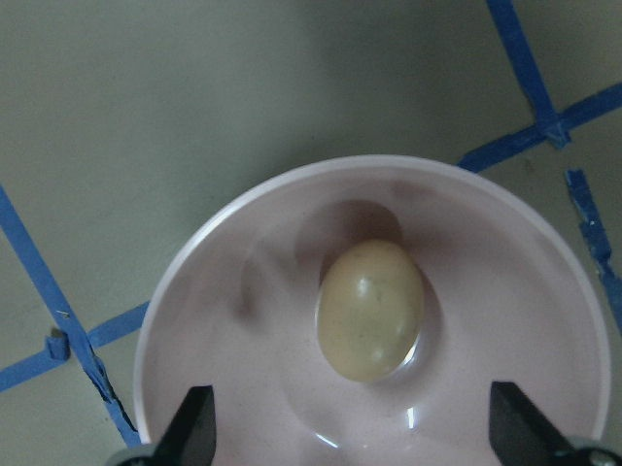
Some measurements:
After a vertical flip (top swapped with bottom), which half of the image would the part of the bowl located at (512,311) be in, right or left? right
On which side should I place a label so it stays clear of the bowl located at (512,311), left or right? left
